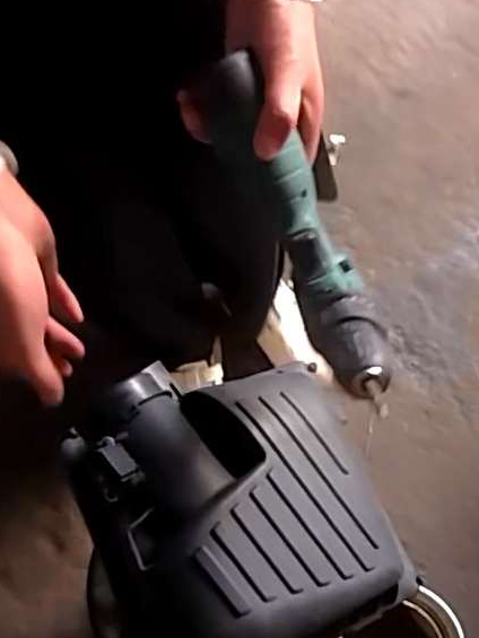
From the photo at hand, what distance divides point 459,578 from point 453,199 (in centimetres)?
68.1

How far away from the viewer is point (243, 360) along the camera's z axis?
117.3cm

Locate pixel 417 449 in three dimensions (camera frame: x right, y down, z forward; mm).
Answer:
(293, 216, 1086)

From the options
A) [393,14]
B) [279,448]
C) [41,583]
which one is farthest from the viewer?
[393,14]

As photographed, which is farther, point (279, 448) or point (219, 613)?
point (279, 448)

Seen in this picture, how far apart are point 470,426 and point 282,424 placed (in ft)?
2.054

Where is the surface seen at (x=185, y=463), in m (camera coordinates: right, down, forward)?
(-0.040, 0.113, 0.526)

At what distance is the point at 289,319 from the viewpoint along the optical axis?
1.079 meters

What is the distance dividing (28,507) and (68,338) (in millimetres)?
668

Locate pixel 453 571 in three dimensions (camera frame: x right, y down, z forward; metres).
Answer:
(0.330, 0.390, 0.990)

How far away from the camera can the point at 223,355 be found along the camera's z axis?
113.5cm

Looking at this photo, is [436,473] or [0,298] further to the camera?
[436,473]

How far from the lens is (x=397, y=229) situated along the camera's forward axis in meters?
1.246

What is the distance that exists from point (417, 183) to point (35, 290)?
3.152ft

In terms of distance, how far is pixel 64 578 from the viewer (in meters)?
1.050

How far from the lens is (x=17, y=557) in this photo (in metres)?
1.074

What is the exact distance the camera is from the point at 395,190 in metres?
1.293

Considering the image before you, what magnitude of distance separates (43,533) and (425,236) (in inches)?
31.90

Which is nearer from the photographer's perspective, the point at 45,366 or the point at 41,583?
the point at 45,366

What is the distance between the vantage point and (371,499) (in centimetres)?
57.5

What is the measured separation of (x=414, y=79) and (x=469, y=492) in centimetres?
83.1

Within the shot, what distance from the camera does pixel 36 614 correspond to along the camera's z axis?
102.7 centimetres

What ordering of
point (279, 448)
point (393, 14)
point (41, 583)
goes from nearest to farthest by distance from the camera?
1. point (279, 448)
2. point (41, 583)
3. point (393, 14)
